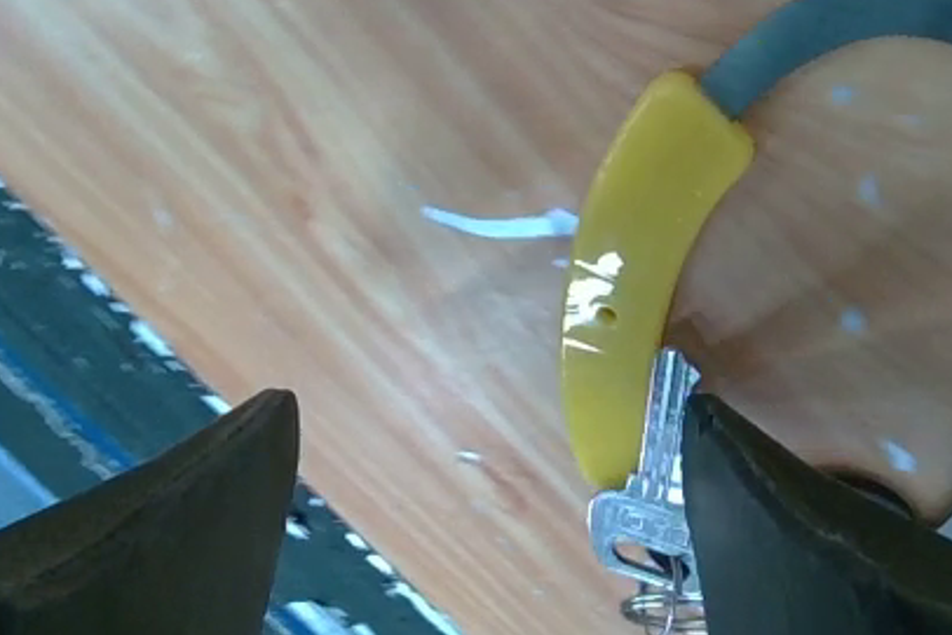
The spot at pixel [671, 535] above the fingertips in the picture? no
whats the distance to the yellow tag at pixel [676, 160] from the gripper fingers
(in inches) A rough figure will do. 2 in
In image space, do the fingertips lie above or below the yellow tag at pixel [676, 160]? below
